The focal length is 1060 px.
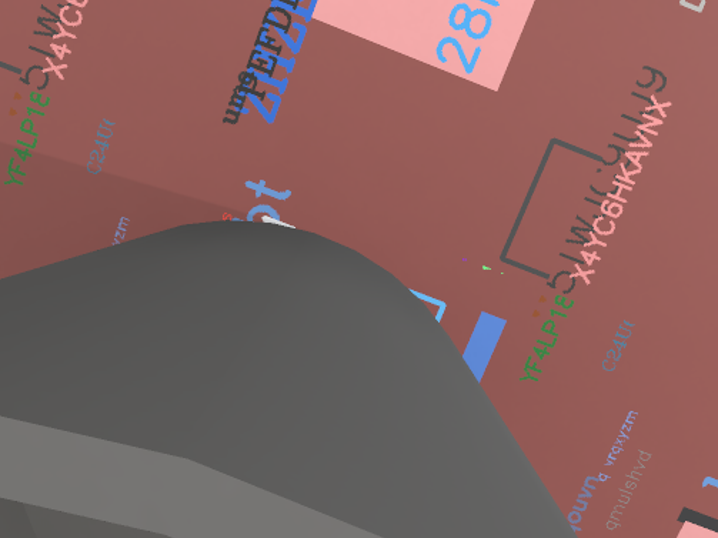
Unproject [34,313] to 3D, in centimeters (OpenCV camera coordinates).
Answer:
(-1.7, 0.2, 5.5)

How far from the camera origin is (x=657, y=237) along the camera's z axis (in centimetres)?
12.2

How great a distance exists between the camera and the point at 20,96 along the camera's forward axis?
12.2cm

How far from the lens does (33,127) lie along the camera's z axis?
4.84 inches

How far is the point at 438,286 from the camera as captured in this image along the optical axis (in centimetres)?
12.5

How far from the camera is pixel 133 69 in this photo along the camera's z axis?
121 mm

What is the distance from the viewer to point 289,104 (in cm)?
12.1

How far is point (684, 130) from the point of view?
0.391ft

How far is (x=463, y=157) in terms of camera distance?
12.1cm

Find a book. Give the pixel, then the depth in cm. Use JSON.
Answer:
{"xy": [500, 143], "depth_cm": 12.1}

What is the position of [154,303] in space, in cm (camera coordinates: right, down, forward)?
(-1.2, 0.2, 6.1)
